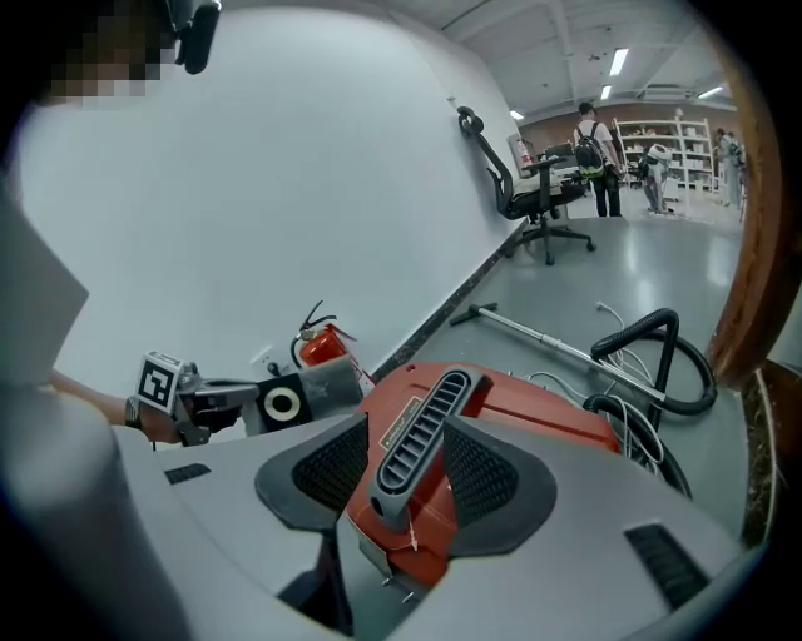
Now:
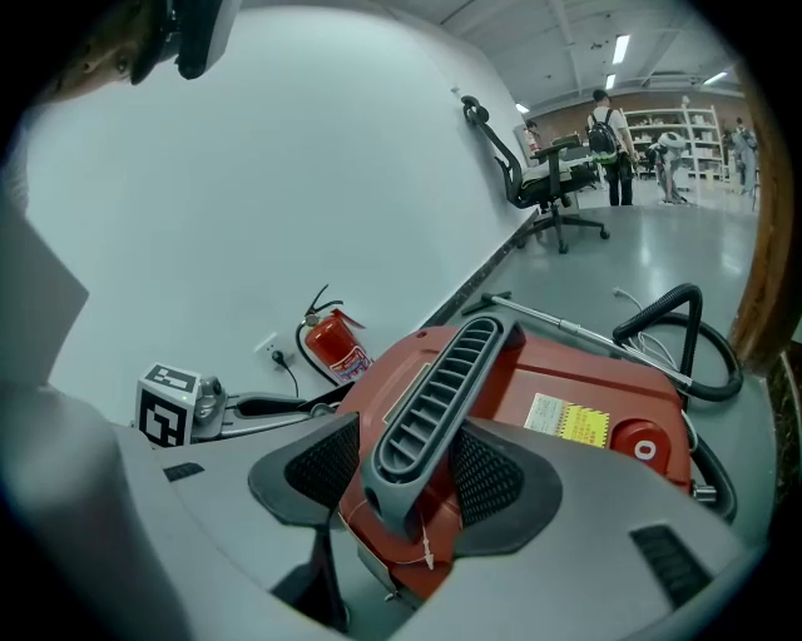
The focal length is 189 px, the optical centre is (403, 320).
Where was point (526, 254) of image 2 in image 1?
[514, 264]
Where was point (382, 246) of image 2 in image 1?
[374, 259]
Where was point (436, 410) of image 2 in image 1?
[418, 446]
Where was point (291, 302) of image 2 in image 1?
[286, 315]
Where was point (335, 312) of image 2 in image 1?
[328, 326]
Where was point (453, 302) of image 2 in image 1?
[441, 312]
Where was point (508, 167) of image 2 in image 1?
[499, 178]
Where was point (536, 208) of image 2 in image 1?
[526, 219]
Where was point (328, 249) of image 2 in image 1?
[322, 264]
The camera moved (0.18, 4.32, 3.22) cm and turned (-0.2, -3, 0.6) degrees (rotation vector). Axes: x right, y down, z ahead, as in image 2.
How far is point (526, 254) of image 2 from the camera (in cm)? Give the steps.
In image 1: (514, 264)
Lens distortion: too large to triangulate
Depth ≈ 113.9 cm
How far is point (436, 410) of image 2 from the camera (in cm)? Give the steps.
In image 1: (418, 446)
Lens distortion: too large to triangulate
Depth ≈ 8.6 cm
